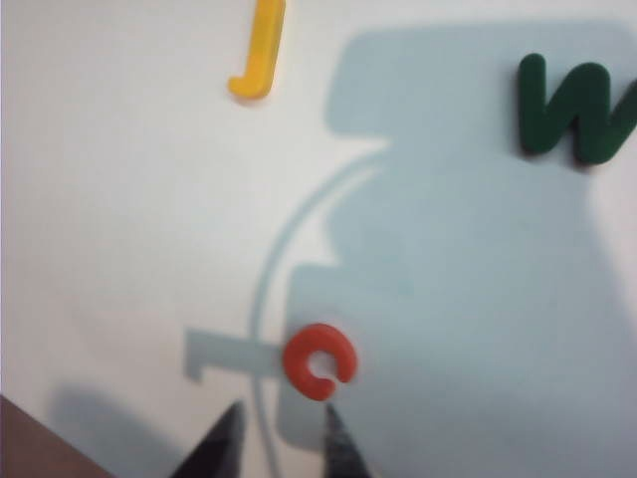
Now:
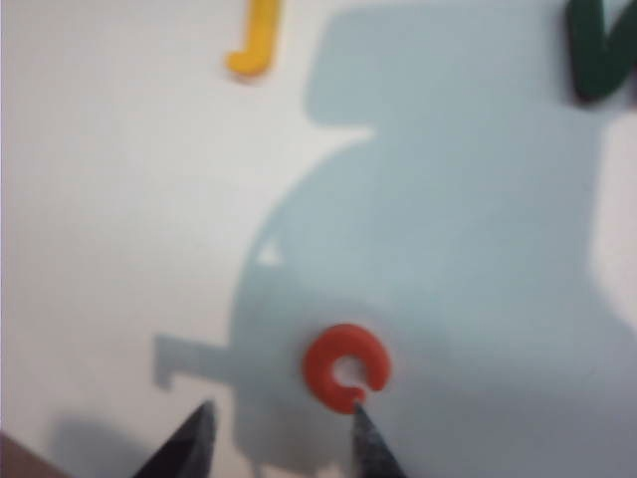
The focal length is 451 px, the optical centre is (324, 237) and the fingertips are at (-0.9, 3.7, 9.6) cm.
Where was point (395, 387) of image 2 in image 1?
[360, 381]
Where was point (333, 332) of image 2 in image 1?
[311, 329]
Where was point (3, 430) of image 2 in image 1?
[3, 395]
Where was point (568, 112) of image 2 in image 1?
[514, 162]
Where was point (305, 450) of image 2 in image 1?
[280, 428]
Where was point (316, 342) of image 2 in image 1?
[296, 337]
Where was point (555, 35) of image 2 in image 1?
[508, 95]
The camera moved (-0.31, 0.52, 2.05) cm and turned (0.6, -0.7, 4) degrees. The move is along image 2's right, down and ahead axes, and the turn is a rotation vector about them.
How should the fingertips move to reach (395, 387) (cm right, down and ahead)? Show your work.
Same point in image 1: (360, 381)
Lens distortion: small
Without the rotation = (360, 381) rotated by (-0.6, 0.7, -4) degrees = (376, 383)
Parallax in x = 376 − 395 = -19 px
Pixels from centre = 376 − 324 = 52 px
Depth = (focal length × move right − pixels from centre × move ahead) / parallax = (451 × (-0.31) − 52 × 2.05) / (-19) = (-139.81 − 106.6) / (-19) = -246.41 / (-19) = 13.0 cm
Right of the camera = (x − centre x) × depth / focal length = (395 − 324) × 13.0 / 451 = 2.0 cm
Down from the camera = (y − centre y) × depth / focal length = (387 − 237) × 13.0 / 451 = 4.3 cm
From the fingertips = (right, down, depth) − fingertips = (2.0, 4.3, 13.0) − (-0.9, 3.7, 9.6) = (2.9, 0.6, 3.4) cm
Between the fingers? no
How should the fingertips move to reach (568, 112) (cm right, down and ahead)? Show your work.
Same point in image 1: (514, 162)
Lens distortion: small
Without the rotation = (514, 162) rotated by (-0.6, 0.7, -4) degrees = (515, 153)
Parallax in x = 515 − 568 = -53 px
Pixels from centre = 515 − 324 = 191 px
Depth = (focal length × move right − pixels from centre × move ahead) / parallax = (451 × (-0.31) − 191 × 2.05) / (-53) = (-139.81 − 391.55) / (-53) = -531.36 / (-53) = 10.0 cm
Right of the camera = (x − centre x) × depth / focal length = (568 − 324) × 10.0 / 451 = 5.4 cm
Down from the camera = (y − centre y) × depth / focal length = (112 − 237) × 10.0 / 451 = -2.8 cm
From the fingertips = (right, down, depth) − fingertips = (5.4, -2.8, 10.0) − (-0.9, 3.7, 9.6) = (6.3, -6.5, 0.4) cm
Between the fingers? no
